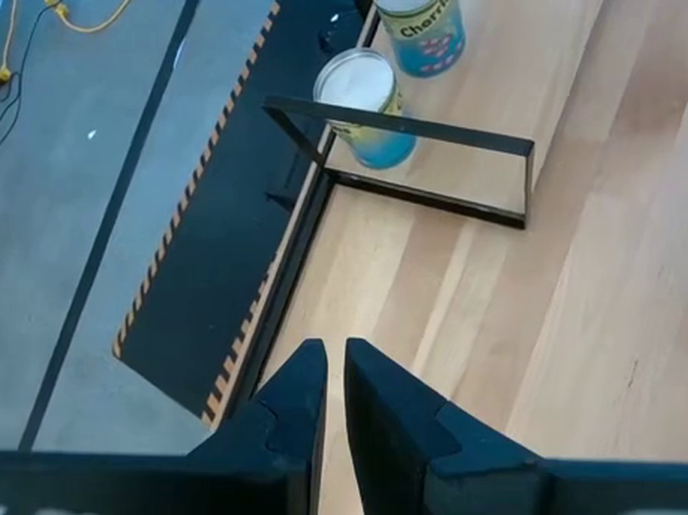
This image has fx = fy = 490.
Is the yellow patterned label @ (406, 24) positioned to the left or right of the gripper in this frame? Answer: Easy: right.
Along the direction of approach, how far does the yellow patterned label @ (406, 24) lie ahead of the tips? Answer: The yellow patterned label @ (406, 24) is 35.4 centimeters ahead.
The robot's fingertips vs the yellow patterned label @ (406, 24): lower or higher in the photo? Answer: The robot's fingertips are lower in the photo.
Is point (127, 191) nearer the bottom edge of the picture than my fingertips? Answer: No.
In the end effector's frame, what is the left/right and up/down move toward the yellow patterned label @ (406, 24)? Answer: Aligning the claw with the yellow patterned label @ (406, 24) in the gripper's frame takes 8.9 centimeters right and 11.5 centimeters up.
